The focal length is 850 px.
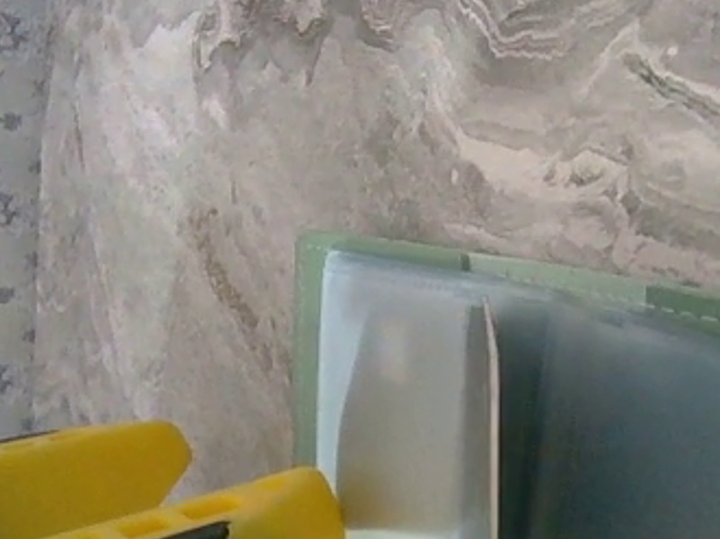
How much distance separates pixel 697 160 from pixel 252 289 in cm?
15.9

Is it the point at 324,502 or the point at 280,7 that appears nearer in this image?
the point at 324,502

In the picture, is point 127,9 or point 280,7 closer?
point 280,7

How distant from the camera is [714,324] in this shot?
0.333ft

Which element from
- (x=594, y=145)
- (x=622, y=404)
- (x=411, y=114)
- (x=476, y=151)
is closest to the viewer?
(x=622, y=404)

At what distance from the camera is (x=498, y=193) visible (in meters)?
0.148

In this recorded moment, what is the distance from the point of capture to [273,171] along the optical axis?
23.8 cm

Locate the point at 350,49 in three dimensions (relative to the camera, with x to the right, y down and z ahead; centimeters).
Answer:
(-0.2, -5.0, 20.2)

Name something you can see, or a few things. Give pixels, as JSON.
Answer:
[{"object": "credit card", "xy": [492, 463]}]

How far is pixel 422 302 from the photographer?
146 millimetres

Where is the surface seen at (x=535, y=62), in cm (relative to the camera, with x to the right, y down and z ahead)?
(2.9, -3.4, 14.2)

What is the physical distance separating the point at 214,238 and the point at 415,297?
0.465ft

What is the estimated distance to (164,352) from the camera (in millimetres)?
322

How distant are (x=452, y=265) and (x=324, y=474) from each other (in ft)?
0.174

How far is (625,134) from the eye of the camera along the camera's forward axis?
122 millimetres

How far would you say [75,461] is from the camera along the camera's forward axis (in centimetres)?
24.3

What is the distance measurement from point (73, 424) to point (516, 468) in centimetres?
38.1

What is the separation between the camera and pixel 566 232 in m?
0.132
